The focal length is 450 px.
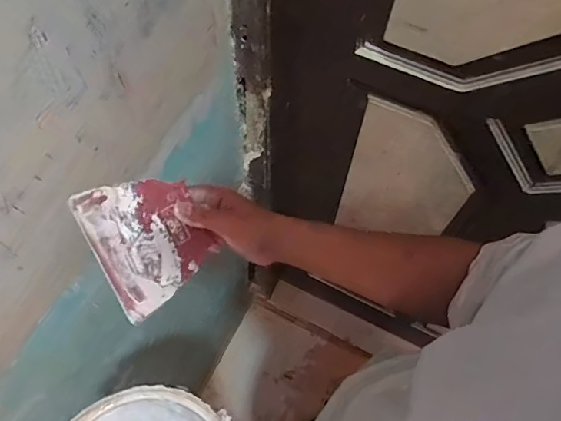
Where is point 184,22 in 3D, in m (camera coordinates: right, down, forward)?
(-0.100, -0.196, 0.470)

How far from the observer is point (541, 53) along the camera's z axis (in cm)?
50.8

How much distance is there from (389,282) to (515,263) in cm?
17.5

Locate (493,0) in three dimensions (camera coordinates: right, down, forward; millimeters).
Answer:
(232, -229, 489)

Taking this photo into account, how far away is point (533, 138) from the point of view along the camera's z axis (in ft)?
1.955

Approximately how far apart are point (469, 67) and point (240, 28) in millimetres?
291

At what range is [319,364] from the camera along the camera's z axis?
1383 millimetres

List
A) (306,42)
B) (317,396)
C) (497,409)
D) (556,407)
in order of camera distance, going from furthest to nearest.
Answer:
(317,396)
(306,42)
(497,409)
(556,407)

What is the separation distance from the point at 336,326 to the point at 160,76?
107.7 cm

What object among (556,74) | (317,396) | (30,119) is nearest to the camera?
(30,119)

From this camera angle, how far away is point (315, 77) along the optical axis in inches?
26.42

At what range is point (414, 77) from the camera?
0.603 meters

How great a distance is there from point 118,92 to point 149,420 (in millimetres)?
292

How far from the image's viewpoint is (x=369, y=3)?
1.789 ft

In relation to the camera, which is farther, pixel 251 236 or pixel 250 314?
pixel 250 314

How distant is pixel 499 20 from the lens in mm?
506

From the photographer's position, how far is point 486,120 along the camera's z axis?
0.609 m

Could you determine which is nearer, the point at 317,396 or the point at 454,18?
the point at 454,18

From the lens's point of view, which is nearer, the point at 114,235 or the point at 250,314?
the point at 114,235

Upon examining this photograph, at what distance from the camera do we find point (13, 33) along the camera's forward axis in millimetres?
301

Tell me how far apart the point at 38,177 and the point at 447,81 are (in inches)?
19.39

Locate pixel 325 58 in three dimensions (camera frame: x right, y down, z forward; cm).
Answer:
(6.4, -21.4, 63.5)

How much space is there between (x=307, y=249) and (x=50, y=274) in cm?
26.0
